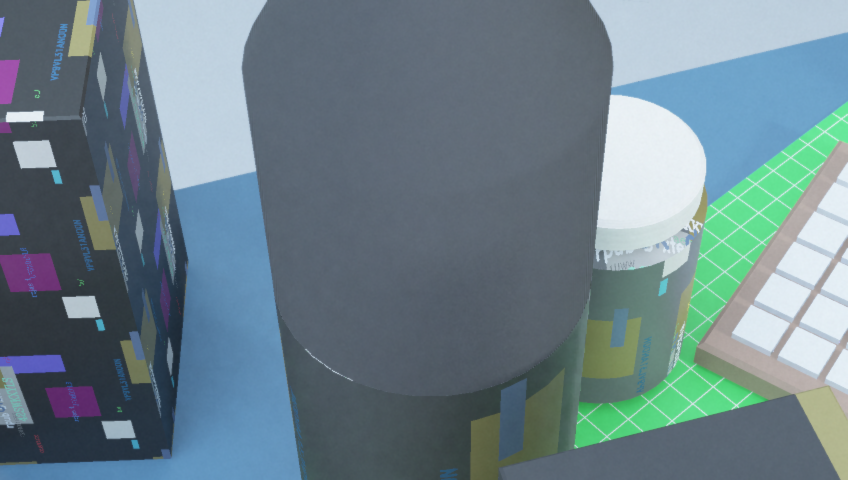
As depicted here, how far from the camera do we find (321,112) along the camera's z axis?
0.334 metres

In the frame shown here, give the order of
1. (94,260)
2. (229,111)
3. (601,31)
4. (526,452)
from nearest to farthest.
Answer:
(601,31), (526,452), (94,260), (229,111)

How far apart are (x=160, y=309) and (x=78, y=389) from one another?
43 millimetres

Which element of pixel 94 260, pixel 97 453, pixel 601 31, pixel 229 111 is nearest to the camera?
pixel 601 31

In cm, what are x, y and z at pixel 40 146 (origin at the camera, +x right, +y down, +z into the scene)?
(-11.0, -2.7, 43.8)

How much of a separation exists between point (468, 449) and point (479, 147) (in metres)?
0.112

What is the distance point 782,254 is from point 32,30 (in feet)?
1.005

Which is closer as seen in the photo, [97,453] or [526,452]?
[526,452]

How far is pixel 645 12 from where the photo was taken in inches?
73.59

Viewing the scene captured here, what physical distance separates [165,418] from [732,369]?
21.1 cm

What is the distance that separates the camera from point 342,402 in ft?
1.336

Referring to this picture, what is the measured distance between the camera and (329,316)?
0.380 metres

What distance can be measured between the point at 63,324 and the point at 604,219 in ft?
0.591

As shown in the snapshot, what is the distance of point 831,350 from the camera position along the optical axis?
570mm

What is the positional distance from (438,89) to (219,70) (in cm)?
152.0

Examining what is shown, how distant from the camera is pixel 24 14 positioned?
458 millimetres

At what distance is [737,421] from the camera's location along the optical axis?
372 millimetres

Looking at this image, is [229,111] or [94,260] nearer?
[94,260]

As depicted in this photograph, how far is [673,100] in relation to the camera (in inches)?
26.87

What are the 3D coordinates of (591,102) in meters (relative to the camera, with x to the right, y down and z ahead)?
(0.038, -0.031, 0.346)

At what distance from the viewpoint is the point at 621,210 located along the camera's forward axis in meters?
0.501

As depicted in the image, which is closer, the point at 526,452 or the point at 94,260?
the point at 526,452

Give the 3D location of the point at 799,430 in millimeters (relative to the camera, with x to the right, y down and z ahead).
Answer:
(91, 46, 370)
